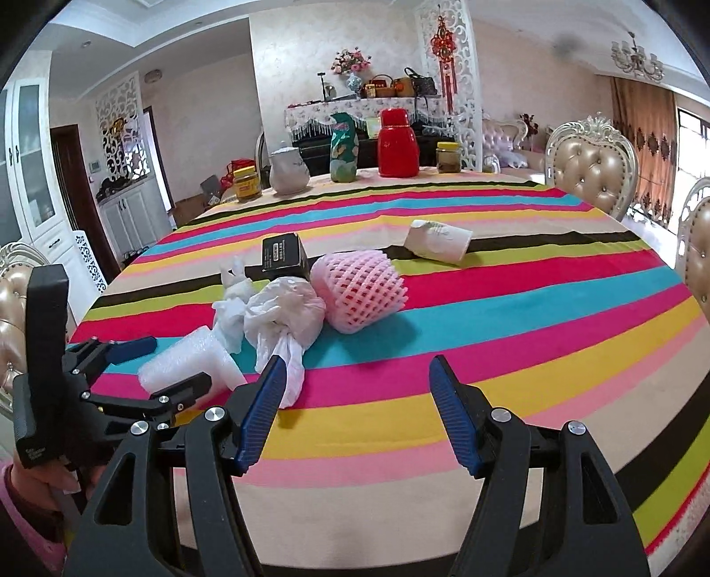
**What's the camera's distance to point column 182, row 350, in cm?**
19.7 centimeters

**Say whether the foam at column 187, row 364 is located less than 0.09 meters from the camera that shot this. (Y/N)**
N

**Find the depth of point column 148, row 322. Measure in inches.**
12.8 inches

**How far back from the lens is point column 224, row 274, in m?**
0.312 meters

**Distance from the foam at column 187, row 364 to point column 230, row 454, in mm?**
164 millimeters

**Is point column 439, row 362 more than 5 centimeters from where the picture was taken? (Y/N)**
Y

